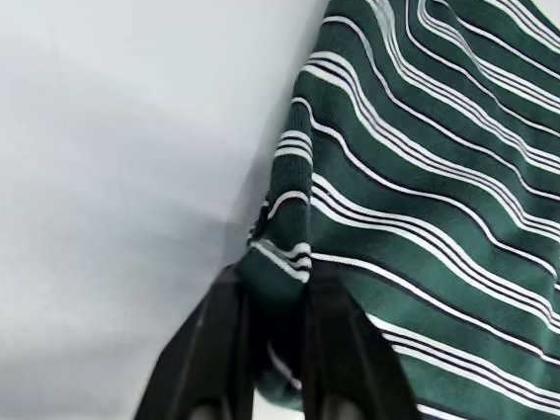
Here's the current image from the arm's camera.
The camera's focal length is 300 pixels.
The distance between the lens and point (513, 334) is 5.3 in.
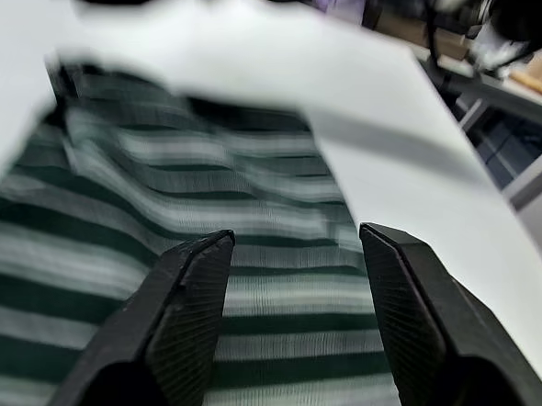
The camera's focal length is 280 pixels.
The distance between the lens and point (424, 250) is 2.7 in.
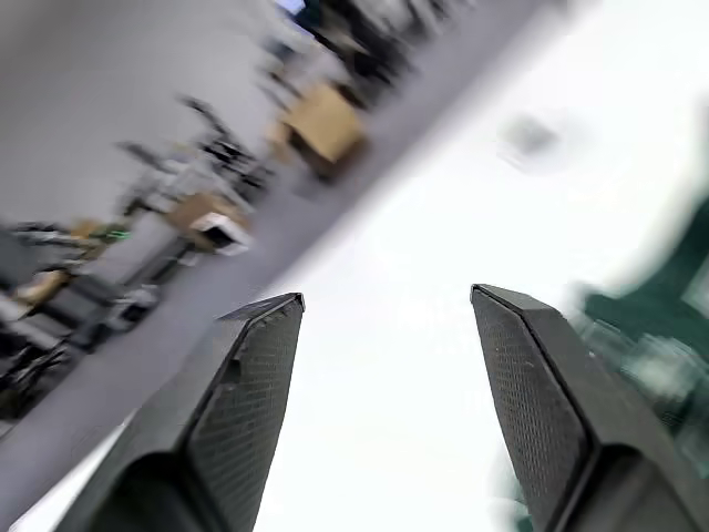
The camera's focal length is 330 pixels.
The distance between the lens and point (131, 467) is 1.9 in.
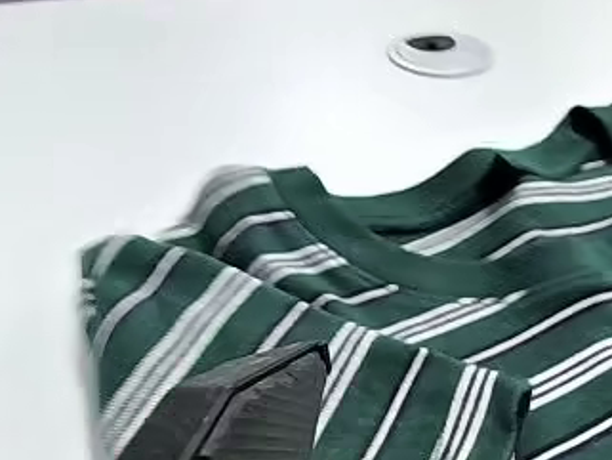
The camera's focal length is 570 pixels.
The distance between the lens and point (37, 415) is 7.3 in.
